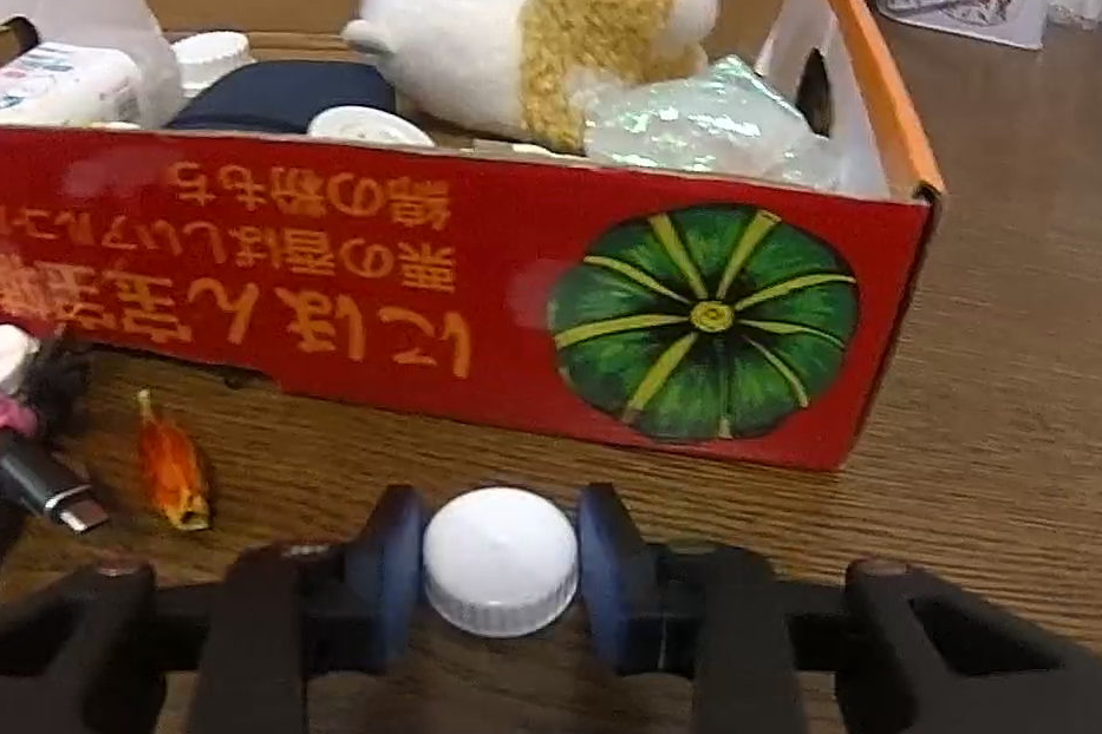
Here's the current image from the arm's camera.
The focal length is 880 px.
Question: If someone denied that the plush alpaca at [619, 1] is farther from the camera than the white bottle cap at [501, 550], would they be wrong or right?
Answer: wrong

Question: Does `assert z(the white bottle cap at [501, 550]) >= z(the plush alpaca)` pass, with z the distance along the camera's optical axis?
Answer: no

